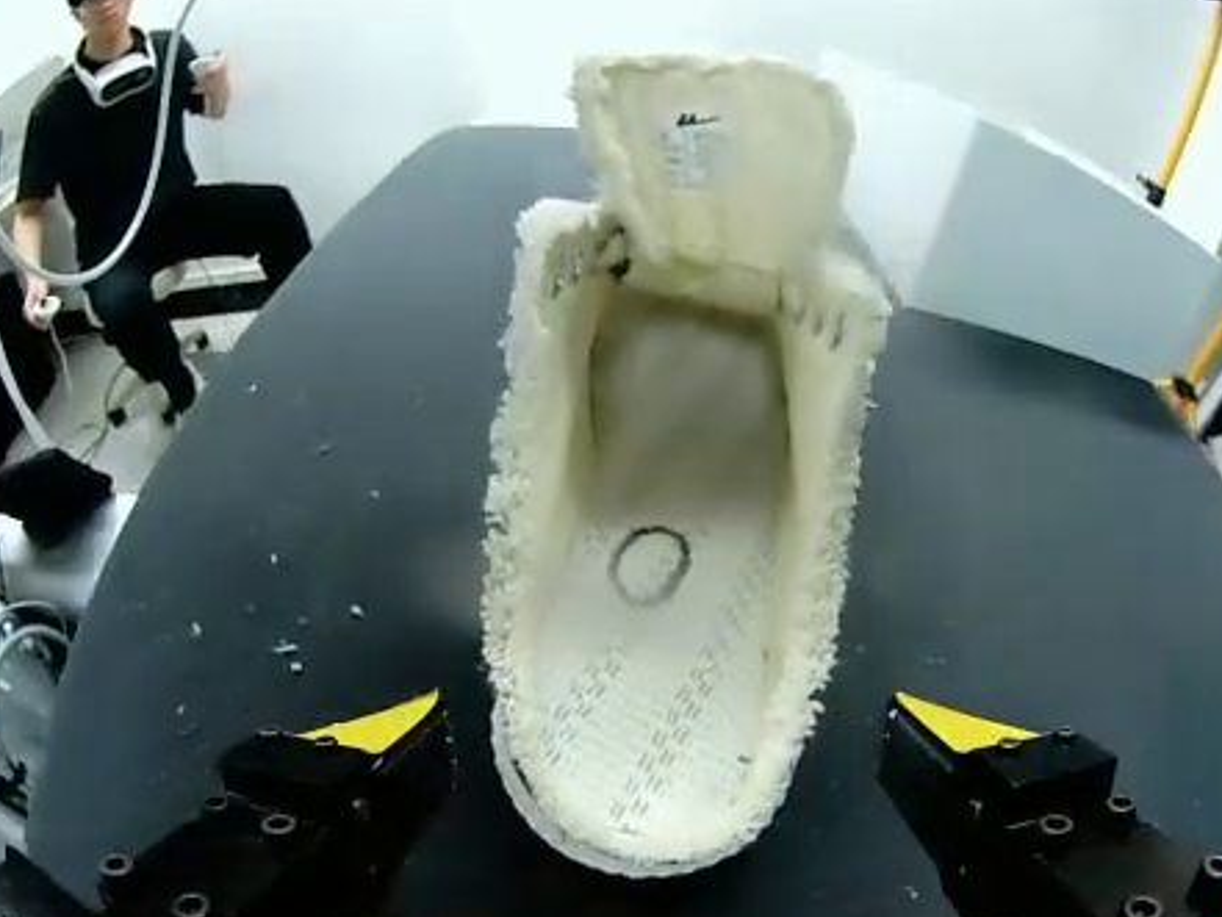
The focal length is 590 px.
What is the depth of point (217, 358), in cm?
127.5
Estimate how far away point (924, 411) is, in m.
0.274
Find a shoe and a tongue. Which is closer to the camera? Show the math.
Shoe: pixel (671, 483), depth ≈ 20.0 cm
Tongue: pixel (713, 153), depth ≈ 16.6 cm
Depths: 16.6 < 20.0
Answer: tongue
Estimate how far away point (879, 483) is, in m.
0.232
